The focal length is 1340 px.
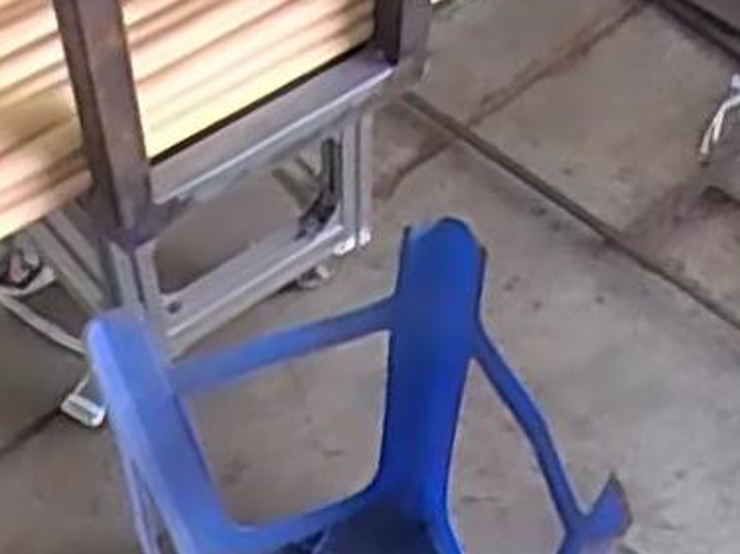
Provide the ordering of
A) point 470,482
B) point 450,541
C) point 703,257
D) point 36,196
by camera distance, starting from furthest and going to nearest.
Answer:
point 703,257, point 470,482, point 450,541, point 36,196

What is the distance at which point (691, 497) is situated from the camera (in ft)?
4.82

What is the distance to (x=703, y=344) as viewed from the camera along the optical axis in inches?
63.64

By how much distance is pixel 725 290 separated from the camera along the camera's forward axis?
168.3cm

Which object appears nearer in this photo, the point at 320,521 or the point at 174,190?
the point at 174,190

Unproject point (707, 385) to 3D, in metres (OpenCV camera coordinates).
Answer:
(0.401, 0.129, 1.585)

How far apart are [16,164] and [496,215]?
0.75 metres

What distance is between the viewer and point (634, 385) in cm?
157.7

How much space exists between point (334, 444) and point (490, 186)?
1.476 ft

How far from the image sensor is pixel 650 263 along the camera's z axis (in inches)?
65.83

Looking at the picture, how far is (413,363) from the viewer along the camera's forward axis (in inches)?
48.63

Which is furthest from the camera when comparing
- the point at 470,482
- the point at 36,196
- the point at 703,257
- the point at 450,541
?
the point at 703,257

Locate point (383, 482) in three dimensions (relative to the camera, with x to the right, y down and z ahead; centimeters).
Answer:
(1.4, 20.8, 136.1)

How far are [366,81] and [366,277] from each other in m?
0.45

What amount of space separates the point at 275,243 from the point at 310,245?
42 mm

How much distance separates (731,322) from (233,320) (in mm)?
604

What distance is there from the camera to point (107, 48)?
1.00 meters

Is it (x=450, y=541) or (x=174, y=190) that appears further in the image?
(x=450, y=541)

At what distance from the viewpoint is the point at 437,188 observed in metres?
1.71

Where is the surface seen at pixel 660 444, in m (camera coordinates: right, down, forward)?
(0.329, 0.190, 1.512)

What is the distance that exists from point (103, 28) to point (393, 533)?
0.64 metres

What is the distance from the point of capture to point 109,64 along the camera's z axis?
3.321ft
